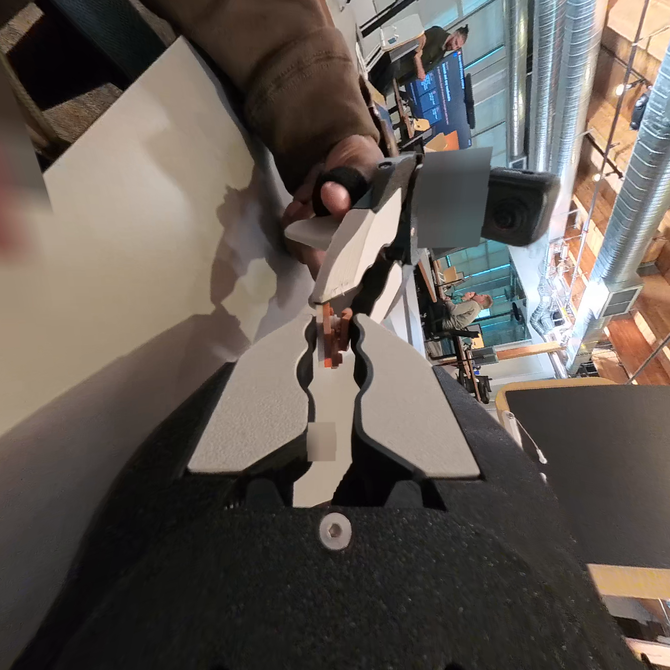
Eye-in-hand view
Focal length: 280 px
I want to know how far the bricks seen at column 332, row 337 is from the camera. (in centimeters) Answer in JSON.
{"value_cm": 13.3}
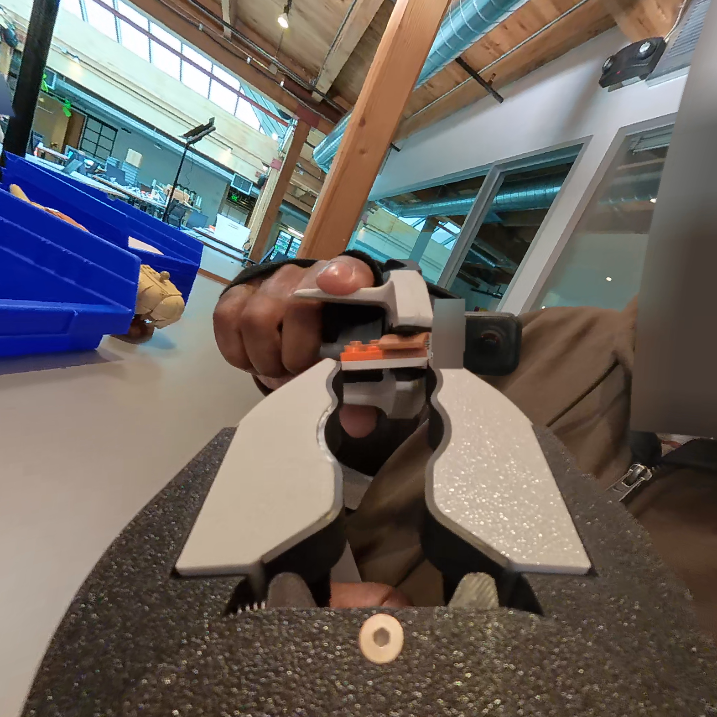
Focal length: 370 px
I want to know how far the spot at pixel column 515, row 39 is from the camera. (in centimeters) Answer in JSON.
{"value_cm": 324.9}
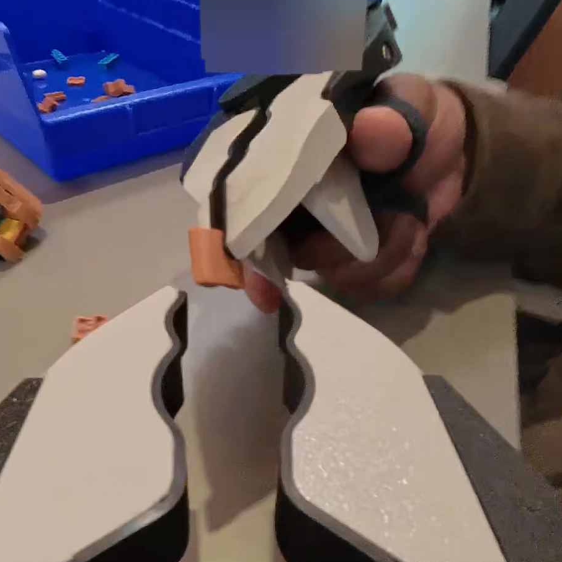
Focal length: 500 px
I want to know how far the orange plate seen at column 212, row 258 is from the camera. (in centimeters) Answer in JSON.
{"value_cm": 14.1}
